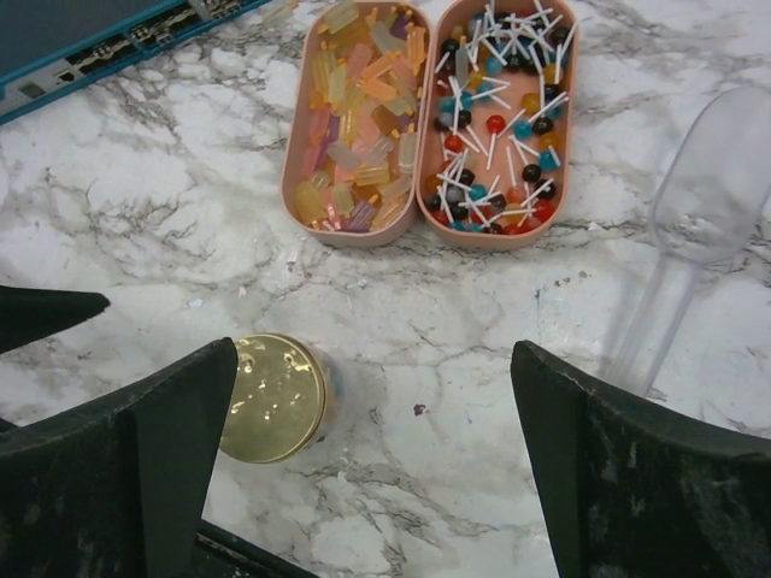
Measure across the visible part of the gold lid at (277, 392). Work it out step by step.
Real size ≈ 7.9 cm
Edge pixels: (266, 462), (286, 337)
Size in pixels = √((286 − 266)² + (462 − 337)²) = 127 px
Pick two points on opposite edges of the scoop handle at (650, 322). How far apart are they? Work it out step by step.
Real size ≈ 2.7 cm
Edge pixels: (635, 315), (674, 333)
Size in pixels = √((674 − 635)² + (333 − 315)²) = 43 px
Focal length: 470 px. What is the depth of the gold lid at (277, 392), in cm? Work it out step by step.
Depth = focal length × real size ÷ size in pixels = 470 × 7.9 ÷ 127 = 29.2 cm
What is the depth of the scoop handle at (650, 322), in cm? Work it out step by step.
Depth = focal length × real size ÷ size in pixels = 470 × 2.7 ÷ 43 = 29.5 cm
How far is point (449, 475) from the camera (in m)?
0.340
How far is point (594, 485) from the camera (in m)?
0.090
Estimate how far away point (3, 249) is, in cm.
43.6
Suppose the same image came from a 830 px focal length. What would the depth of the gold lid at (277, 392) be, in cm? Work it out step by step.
Depth = focal length × real size ÷ size in pixels = 830 × 7.9 ÷ 127 = 51.6 cm
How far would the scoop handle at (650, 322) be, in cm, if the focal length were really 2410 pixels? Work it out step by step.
Depth = focal length × real size ÷ size in pixels = 2410 × 2.7 ÷ 43 = 151.3 cm
